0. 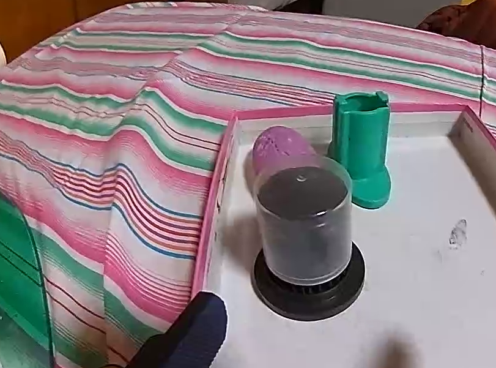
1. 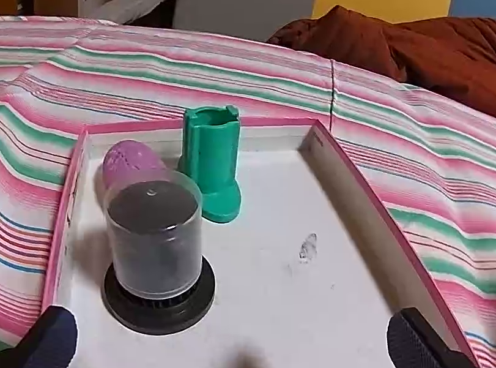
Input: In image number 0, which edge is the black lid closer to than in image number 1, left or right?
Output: right
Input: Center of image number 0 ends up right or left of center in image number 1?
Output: left
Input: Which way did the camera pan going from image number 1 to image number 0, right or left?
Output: left
